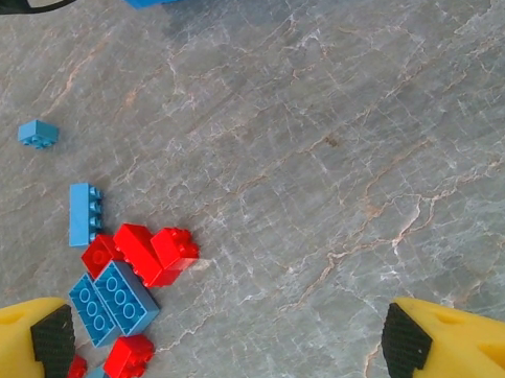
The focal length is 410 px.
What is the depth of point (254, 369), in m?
0.322
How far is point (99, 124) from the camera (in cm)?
47.2
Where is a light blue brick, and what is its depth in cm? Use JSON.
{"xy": [86, 196], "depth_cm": 41.4}
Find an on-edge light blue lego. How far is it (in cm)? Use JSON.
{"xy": [132, 307], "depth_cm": 37.2}
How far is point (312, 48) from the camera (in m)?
0.364
